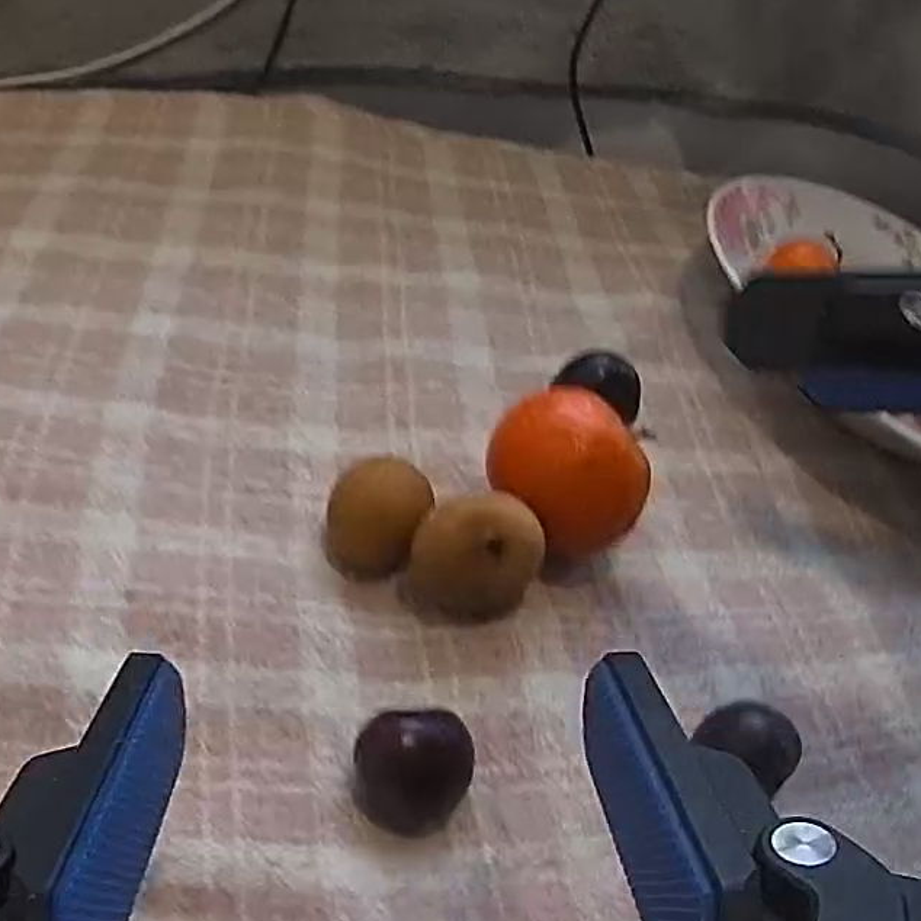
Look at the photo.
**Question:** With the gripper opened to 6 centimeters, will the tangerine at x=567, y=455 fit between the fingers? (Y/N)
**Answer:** Y

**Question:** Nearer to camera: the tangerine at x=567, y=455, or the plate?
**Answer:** The tangerine

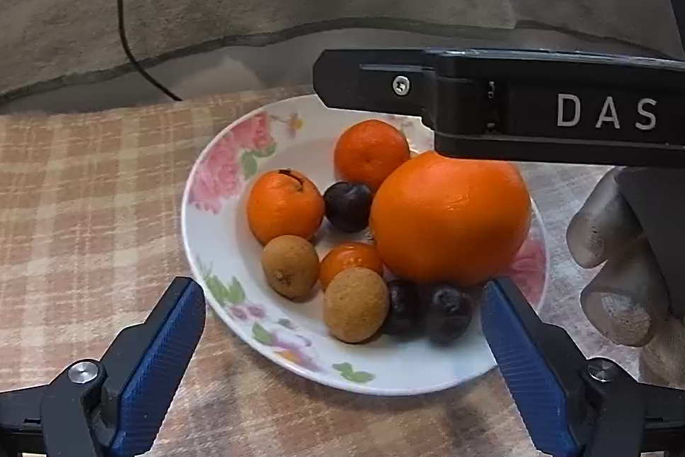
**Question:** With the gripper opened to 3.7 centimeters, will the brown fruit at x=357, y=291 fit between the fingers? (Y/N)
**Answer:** Y

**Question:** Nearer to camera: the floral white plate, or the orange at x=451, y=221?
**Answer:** The orange

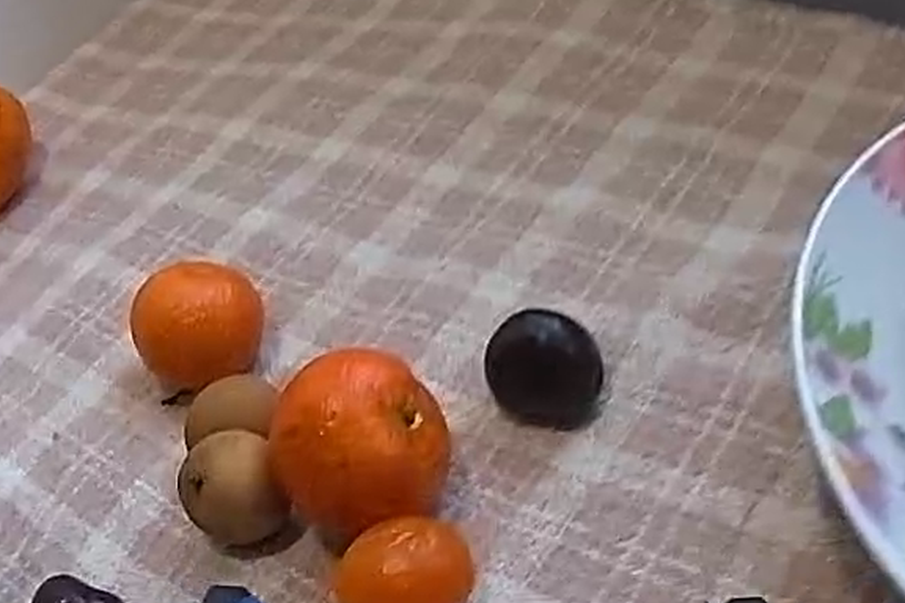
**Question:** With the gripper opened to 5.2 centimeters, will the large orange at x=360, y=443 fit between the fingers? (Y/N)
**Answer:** Y

